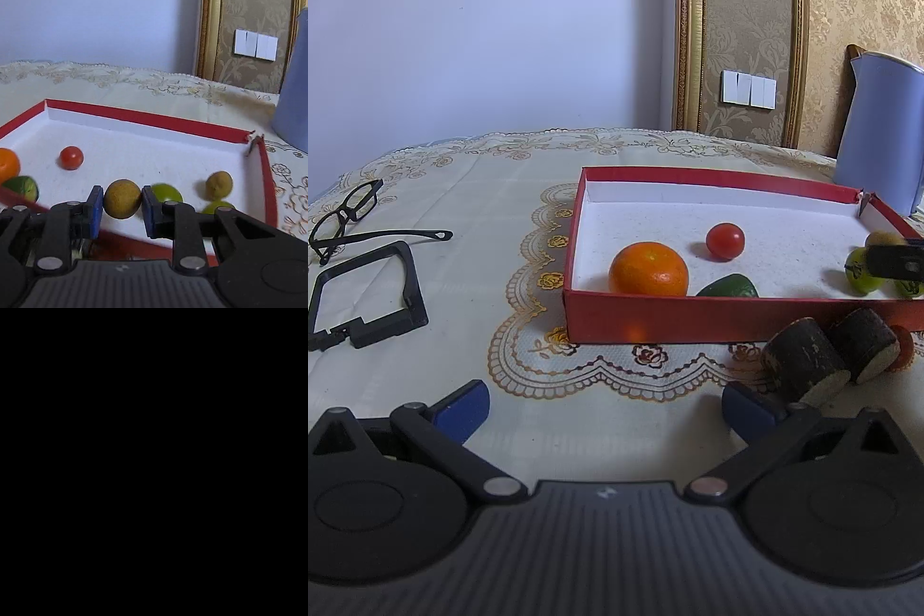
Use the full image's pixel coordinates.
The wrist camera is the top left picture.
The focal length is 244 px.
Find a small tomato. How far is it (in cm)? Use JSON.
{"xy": [72, 157], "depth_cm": 25.8}
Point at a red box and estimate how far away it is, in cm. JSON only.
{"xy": [144, 116], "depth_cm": 32.3}
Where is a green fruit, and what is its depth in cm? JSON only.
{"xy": [21, 187], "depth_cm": 20.5}
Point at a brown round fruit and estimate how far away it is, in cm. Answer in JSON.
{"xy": [219, 184], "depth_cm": 21.7}
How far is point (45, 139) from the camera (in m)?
0.326
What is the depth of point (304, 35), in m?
0.276
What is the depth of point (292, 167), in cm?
27.5
